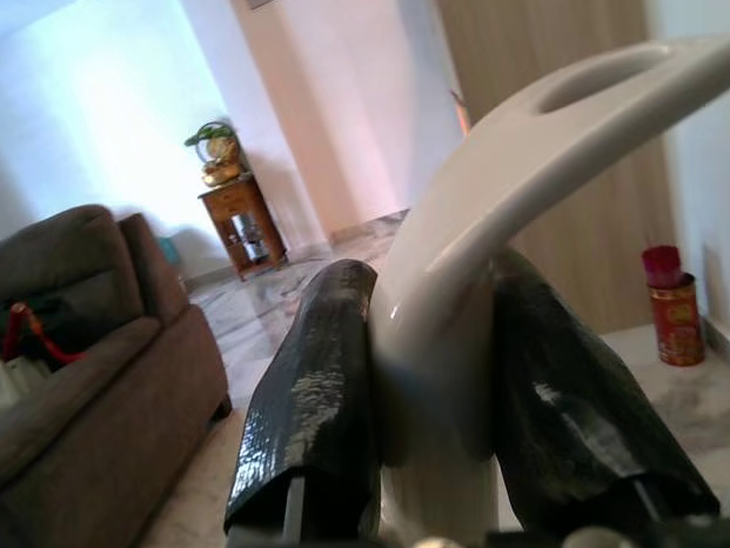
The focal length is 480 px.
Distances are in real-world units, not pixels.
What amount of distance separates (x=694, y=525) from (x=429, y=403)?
0.128 feet

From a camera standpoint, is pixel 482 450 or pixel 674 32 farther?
pixel 674 32

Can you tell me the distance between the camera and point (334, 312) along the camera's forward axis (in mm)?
72

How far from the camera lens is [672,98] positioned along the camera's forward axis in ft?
0.229

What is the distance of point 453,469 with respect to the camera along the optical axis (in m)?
0.075

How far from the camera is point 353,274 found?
8.5 centimetres

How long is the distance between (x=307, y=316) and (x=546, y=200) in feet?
0.123

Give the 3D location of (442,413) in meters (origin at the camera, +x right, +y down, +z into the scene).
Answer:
(0.011, 0.020, 0.068)

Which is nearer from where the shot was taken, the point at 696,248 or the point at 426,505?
the point at 426,505

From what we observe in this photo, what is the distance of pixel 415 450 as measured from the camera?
0.072m

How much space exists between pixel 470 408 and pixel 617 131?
4.6 cm

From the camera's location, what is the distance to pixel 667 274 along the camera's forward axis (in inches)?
42.90

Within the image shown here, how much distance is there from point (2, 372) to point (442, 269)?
59.44 inches

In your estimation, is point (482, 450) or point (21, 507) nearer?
point (482, 450)

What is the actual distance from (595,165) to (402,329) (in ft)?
0.121

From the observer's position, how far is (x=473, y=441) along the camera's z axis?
0.072 metres

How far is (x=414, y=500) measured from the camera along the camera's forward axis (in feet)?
0.263

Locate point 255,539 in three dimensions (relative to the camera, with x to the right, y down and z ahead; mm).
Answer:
(-15, 36, 65)

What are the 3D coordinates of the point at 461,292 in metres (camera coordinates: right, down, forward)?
(0.012, 0.002, 0.060)

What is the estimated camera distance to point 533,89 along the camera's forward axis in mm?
74
